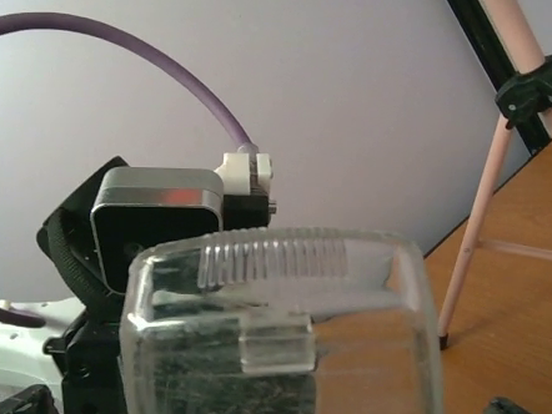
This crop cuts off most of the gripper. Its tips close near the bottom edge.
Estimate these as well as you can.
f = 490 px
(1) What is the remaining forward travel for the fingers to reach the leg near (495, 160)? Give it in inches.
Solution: 13.3 in ahead.
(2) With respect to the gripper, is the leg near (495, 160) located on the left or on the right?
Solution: Right for the leg near (495, 160).
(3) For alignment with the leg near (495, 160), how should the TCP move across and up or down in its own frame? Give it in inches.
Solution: Go 7.6 in to the right and 2.2 in down.
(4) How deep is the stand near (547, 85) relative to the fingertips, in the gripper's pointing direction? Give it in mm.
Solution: 297 mm.
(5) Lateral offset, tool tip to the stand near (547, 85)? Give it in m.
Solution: 0.200 m to the right, approximately.
